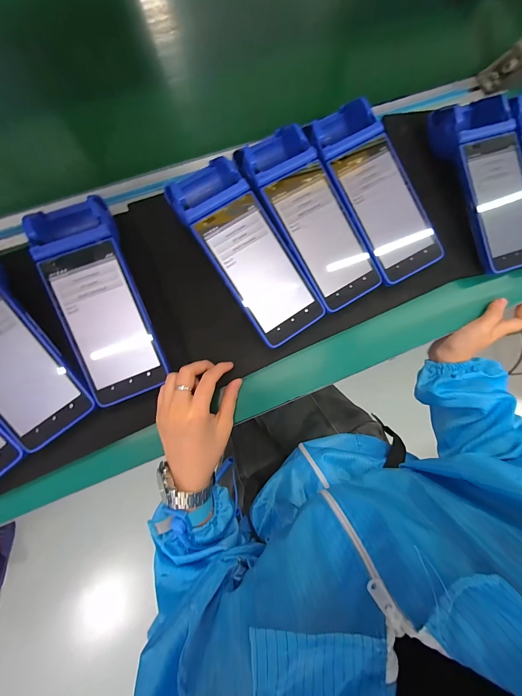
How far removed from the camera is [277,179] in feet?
1.030

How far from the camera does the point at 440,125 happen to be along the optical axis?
0.351m

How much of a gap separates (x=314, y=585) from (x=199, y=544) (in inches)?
5.45

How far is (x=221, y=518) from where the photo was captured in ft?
1.048

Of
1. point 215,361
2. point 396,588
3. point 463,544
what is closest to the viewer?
point 396,588

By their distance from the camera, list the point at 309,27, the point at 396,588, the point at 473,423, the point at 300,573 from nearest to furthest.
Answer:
the point at 396,588
the point at 300,573
the point at 473,423
the point at 309,27

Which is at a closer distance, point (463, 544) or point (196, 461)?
point (463, 544)

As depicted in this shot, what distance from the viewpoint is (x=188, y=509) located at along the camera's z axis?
0.289m

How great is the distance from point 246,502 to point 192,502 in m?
0.156

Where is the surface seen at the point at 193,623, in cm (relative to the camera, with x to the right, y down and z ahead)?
(-5.3, 21.7, 21.9)

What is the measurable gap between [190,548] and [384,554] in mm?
201

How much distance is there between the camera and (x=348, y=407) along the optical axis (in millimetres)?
501

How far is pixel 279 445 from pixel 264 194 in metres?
0.390

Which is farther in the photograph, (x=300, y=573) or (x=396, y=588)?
(x=300, y=573)

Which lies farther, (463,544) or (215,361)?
(215,361)

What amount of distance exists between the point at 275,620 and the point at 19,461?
275 mm

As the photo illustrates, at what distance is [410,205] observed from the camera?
0.332m

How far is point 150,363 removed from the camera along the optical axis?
29.5 cm

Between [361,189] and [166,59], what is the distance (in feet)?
2.915

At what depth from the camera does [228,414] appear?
30.6 centimetres

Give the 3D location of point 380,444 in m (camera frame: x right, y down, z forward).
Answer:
(0.205, 0.167, 0.478)

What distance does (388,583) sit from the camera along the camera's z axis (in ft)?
0.638

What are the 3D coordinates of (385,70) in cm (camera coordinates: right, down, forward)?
(31.8, -70.9, 70.8)
